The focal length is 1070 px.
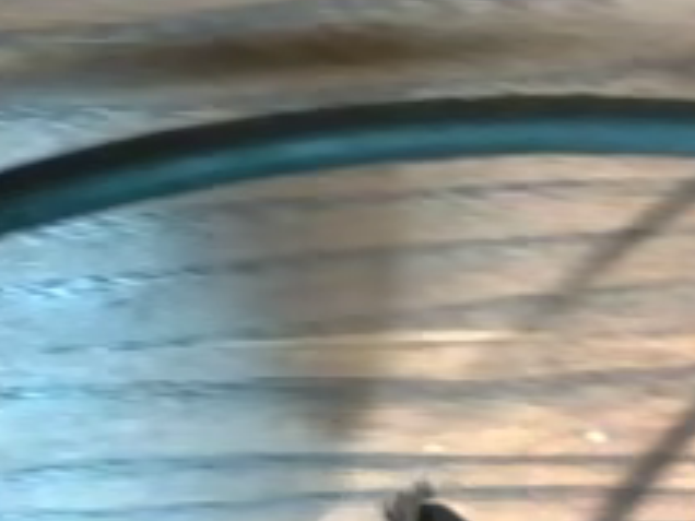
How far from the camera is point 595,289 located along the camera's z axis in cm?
10.7

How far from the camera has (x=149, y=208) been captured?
0.083 meters

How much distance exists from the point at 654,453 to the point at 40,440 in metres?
0.068

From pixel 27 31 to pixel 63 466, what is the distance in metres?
0.045

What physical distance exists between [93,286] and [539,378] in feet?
0.158

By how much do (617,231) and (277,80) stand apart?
3.9cm

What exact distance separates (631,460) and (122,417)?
59 millimetres

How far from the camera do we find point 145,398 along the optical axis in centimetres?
9.5

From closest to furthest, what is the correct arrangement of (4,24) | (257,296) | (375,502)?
(4,24) < (257,296) < (375,502)

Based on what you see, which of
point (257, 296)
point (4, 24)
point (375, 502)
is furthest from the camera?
point (375, 502)

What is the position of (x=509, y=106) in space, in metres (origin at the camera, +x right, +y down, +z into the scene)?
(0.012, -0.012, 0.089)

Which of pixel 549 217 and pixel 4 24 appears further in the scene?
pixel 549 217

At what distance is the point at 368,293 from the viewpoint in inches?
3.81

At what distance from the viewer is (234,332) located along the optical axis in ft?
0.308

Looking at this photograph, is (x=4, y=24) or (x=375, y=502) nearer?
(x=4, y=24)

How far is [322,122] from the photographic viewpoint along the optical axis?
0.273 feet

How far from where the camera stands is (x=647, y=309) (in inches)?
4.39

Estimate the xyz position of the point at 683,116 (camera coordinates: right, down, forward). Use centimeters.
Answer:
(2.7, -1.2, 9.6)

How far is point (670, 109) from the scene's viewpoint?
0.096 meters

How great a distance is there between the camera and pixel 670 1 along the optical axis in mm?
89

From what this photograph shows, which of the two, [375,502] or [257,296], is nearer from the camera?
[257,296]

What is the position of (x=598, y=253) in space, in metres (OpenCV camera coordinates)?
(0.022, -0.001, 0.104)
